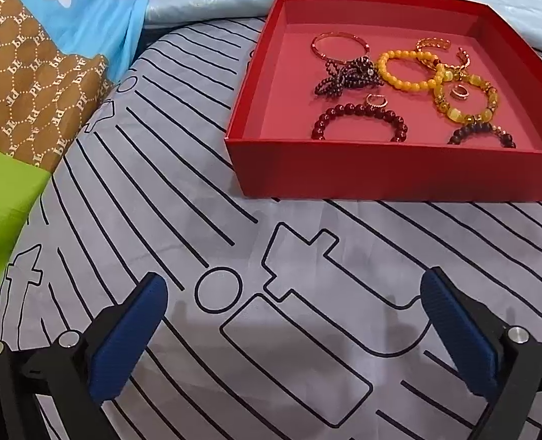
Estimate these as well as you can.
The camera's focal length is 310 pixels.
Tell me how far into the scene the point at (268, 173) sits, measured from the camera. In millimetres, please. around 161 mm
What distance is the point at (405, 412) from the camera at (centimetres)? around 12 cm
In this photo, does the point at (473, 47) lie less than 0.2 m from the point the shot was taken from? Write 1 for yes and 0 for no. 0
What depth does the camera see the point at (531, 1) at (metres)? around 0.28 m
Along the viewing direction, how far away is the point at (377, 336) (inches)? around 5 in
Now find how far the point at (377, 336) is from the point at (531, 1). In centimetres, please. around 57 cm
